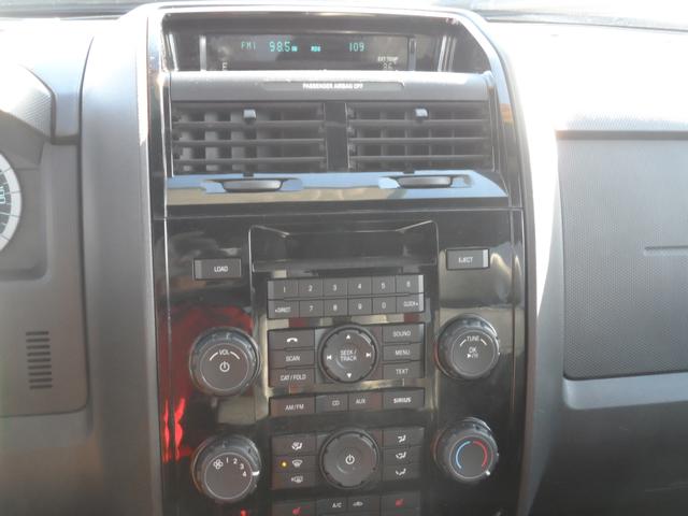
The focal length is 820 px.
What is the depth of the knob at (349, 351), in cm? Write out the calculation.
Edges: (320, 353), (377, 353)
Actual span: about 4.3 cm
Span in the image = 377 - 320 = 57 px
Distance = focal length * actual span / span in the image = 820 * 4.3 / 57 = 61.9 cm
